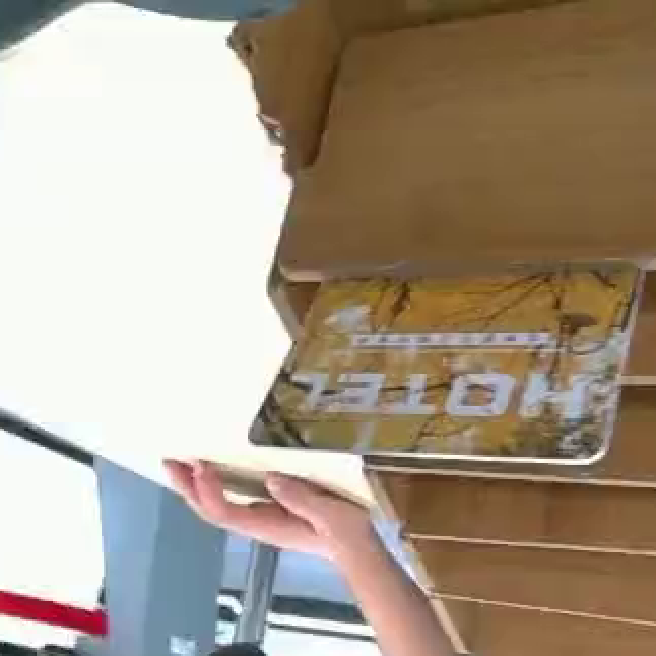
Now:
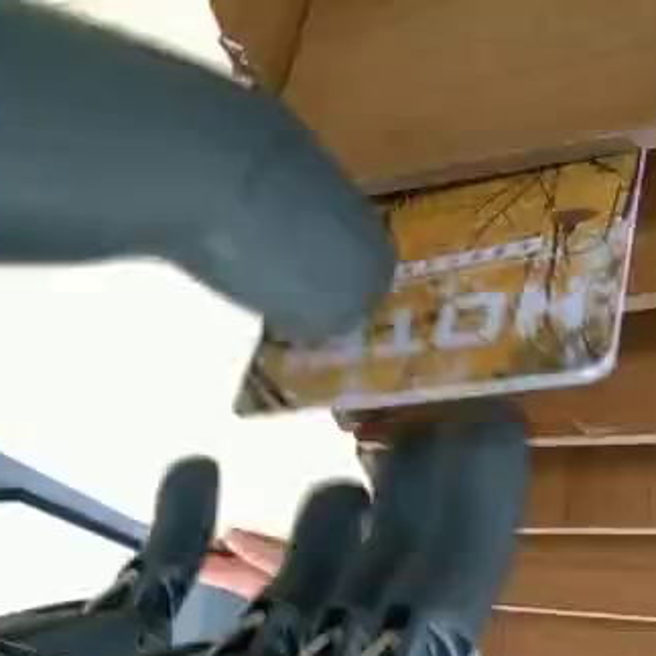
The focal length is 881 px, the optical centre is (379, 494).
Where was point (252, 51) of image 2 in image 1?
[287, 129]
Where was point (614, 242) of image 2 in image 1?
[611, 351]
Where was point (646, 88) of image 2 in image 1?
[647, 218]
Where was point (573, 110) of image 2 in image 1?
[582, 228]
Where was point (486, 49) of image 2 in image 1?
[505, 153]
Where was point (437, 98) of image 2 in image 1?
[460, 194]
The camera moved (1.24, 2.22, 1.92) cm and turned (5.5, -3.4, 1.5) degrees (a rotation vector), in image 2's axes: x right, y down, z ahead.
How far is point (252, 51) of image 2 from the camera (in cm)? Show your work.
Match in image 1: (287, 129)
Lens distortion: small
Corrected for the turn = (287, 129) rotated by (-5.5, 3.4, -1.5) degrees = (334, 228)
Disparity in y = 228 - 51 = 177 px
Pixels from centre = 228 - 494 = -266 px
Depth = (focal length * move down - pixels from centre * move ahead) / disparity = (881 * 2.22 - (-266) * 1.92) / 177 = (1955.82 - (-510.72)) / 177 = 2466.54 / 177 = 13.9 cm
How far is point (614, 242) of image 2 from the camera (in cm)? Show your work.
Match in image 1: (611, 351)
Lens distortion: small
Corrected for the turn = (611, 351) rotated by (-5.5, 3.4, -1.5) degrees = (662, 428)
Disparity in y = 428 - 242 = 186 px
Pixels from centre = 428 - 494 = -66 px
Depth = (focal length * move down - pixels from centre * move ahead) / disparity = (881 * 2.22 - (-66) * 1.92) / 186 = (1955.82 - (-126.72)) / 186 = 2082.54 / 186 = 11.2 cm
